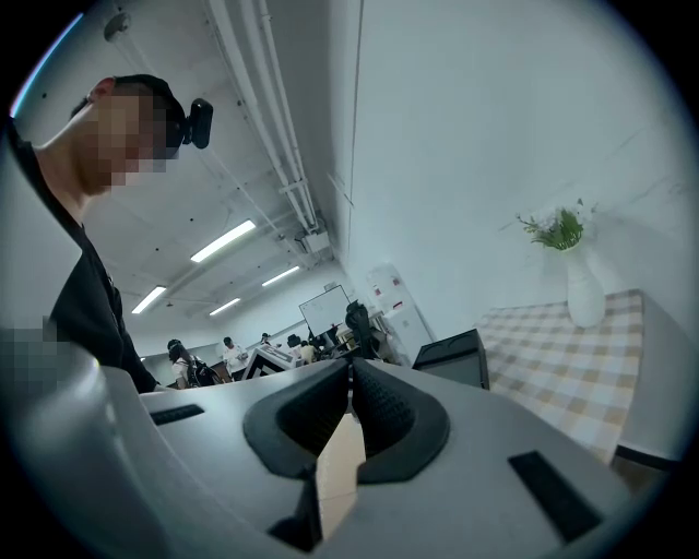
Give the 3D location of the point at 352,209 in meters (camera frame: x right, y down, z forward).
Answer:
(0.027, -0.856, 1.920)

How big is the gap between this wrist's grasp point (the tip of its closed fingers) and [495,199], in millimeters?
689

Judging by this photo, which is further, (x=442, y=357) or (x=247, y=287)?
(x=247, y=287)

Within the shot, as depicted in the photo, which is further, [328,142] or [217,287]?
[217,287]

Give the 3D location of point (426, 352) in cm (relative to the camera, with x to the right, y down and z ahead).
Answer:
(25.5, 24.3, 49.6)

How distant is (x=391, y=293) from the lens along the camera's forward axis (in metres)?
1.596

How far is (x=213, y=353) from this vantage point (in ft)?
14.837

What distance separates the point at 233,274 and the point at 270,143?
13.462ft

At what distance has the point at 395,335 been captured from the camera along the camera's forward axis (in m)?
1.543

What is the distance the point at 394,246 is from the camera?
1386 mm

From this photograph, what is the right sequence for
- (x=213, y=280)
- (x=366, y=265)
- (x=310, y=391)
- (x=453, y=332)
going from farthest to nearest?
1. (x=213, y=280)
2. (x=366, y=265)
3. (x=453, y=332)
4. (x=310, y=391)

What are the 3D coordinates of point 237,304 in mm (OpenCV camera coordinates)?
(-3612, 799, 4689)

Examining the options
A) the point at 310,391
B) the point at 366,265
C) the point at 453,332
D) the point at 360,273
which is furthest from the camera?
the point at 360,273

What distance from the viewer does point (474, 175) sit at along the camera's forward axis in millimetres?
455

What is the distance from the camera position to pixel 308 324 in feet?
13.058

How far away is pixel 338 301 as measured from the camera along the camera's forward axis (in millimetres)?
4160

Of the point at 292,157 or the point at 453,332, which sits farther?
the point at 292,157

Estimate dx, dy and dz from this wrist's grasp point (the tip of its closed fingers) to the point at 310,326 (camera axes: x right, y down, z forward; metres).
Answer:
(-0.972, 1.141, 3.868)

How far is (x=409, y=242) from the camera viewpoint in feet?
3.754

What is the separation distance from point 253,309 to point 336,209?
412.6 centimetres

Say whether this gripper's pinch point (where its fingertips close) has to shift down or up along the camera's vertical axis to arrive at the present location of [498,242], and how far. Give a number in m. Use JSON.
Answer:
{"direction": "up", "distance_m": 0.192}

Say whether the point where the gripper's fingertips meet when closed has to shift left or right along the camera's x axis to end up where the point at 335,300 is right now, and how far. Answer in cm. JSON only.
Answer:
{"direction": "left", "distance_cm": 35.3}

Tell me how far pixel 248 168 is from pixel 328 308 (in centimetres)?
337.6

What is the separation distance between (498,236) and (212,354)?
7253 mm

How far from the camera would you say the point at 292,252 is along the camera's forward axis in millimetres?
4769

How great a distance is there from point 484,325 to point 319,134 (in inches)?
92.37

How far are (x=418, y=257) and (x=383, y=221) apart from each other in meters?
0.451
